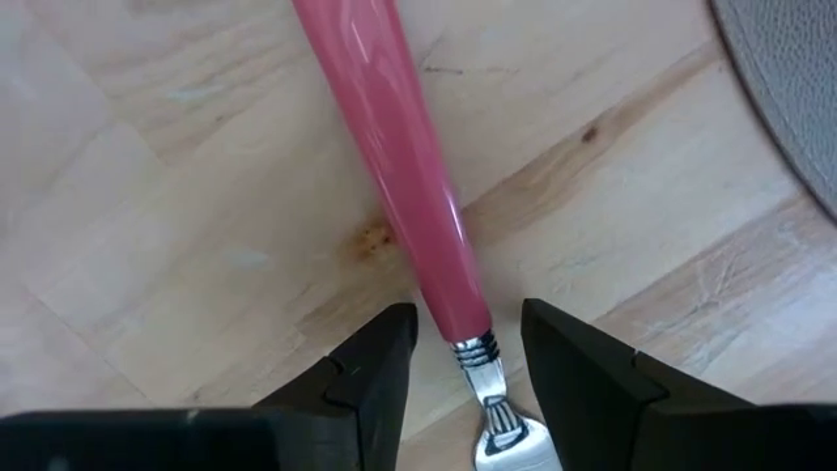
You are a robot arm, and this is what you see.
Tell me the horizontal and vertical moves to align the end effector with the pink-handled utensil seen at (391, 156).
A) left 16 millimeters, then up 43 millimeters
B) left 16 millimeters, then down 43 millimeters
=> A) left 16 millimeters, then up 43 millimeters
